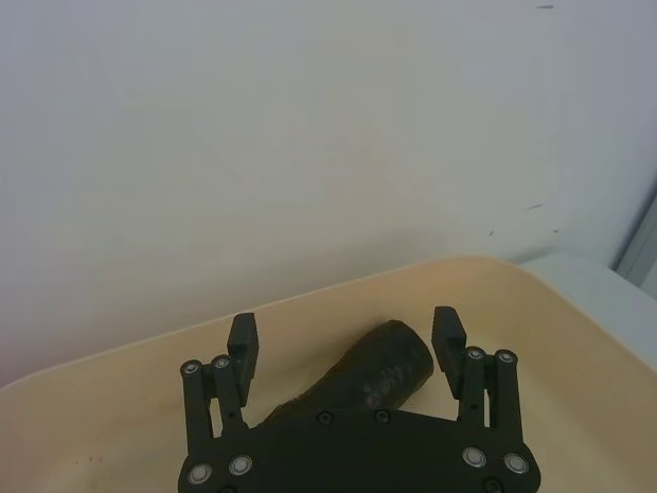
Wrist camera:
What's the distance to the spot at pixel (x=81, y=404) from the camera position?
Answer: 22.5 cm
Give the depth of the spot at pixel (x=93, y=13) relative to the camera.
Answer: 15.8 cm
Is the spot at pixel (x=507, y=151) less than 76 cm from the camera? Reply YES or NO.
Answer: YES
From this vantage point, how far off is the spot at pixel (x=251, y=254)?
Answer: 26.8 cm
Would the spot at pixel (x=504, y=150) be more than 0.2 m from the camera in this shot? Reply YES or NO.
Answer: YES
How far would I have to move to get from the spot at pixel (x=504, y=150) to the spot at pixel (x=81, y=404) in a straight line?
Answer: 32.6 cm
